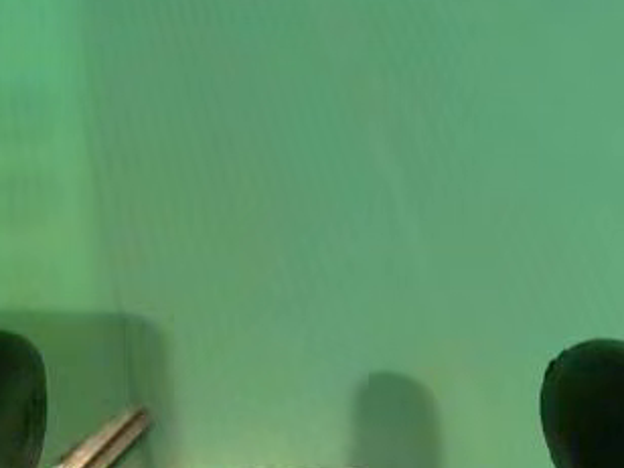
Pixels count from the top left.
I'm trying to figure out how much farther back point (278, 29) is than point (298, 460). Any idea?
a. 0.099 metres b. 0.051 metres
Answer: b
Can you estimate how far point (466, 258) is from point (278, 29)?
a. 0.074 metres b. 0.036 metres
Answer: a
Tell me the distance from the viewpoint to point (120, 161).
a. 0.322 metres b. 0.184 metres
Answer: b
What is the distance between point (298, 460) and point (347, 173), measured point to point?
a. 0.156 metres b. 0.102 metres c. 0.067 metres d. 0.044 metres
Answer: c
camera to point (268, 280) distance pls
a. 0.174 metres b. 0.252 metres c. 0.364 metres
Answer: a
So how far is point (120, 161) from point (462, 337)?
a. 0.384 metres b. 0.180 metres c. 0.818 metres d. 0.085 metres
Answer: d
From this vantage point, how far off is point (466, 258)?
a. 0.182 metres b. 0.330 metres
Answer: a
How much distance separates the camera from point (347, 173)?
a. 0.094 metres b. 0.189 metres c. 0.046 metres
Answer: b
